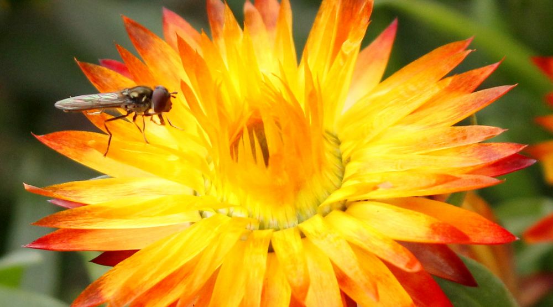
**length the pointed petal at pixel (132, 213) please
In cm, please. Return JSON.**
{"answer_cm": 1.4}

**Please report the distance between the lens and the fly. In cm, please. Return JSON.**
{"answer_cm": 8.0}

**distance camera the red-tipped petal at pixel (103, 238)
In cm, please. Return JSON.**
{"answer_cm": 7.6}

